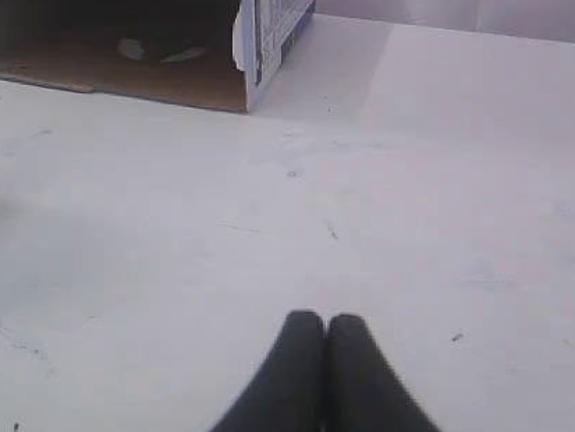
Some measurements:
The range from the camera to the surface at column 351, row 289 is 38 centimeters.
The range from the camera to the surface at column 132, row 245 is 41 centimeters.
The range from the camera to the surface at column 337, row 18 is 71 centimeters.
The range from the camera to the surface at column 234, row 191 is 46 centimeters.
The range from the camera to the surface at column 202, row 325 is 36 centimeters.
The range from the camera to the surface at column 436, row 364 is 34 centimeters.
